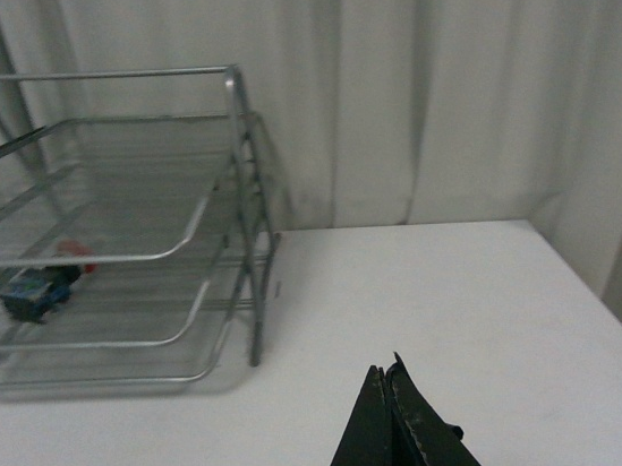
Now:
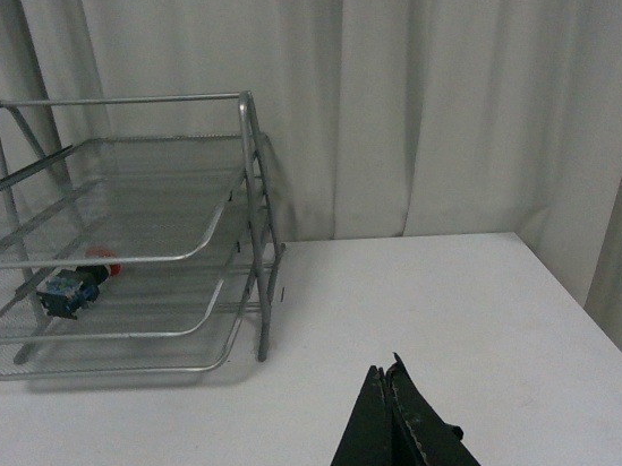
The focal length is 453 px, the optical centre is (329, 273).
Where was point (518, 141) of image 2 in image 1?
[533, 122]
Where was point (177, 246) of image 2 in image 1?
[157, 241]
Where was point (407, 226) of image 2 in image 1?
[412, 213]
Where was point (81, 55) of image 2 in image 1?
[49, 25]
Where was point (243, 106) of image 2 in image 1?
[230, 82]
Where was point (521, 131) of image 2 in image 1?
[537, 110]
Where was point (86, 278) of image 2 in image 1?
[55, 278]
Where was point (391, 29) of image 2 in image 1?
out of view
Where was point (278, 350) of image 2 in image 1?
[272, 352]
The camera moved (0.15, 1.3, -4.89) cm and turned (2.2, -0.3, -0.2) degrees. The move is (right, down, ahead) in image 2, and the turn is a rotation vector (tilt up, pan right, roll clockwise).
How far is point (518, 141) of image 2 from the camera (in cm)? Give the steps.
Same point in image 1: (533, 122)
Lens distortion: small
Without the rotation = (533, 122) rotated by (-2.2, 0.3, 0.2) degrees = (534, 141)
Shift in x = 534 - 518 = 16 px
Pixels from centre = 534 - 329 = 205 px
Depth = (focal length * move right - pixels from centre * move ahead) / shift = (453 * 0.15 - 205 * (-4.89)) / 16 = (67.95 - (-1002.45)) / 16 = 1070.4 / 16 = 66.9 cm
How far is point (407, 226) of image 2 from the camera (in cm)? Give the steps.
Same point in image 1: (412, 213)
Lens distortion: small
Without the rotation = (412, 213) rotated by (-2.2, 0.3, 0.2) degrees = (414, 231)
Shift in x = 414 - 407 = 7 px, too small to triangulate
Depth by eye ~ 74.8 cm
